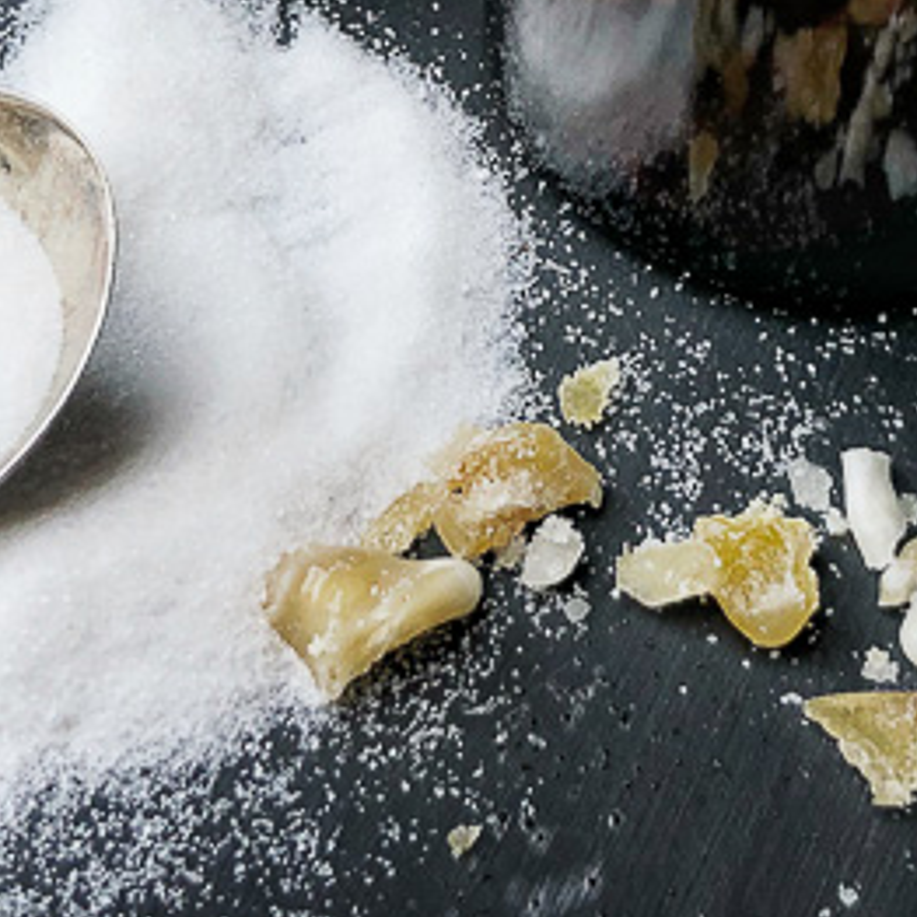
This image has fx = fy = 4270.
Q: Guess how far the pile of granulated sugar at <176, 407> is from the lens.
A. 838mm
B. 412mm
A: B
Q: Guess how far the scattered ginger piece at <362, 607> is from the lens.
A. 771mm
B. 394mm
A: B
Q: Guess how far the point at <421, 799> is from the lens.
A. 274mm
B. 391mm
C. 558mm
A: B
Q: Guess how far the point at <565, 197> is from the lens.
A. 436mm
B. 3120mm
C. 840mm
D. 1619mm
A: A
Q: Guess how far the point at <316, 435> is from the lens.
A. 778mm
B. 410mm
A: B
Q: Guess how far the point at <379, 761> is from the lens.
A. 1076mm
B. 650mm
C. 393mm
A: C
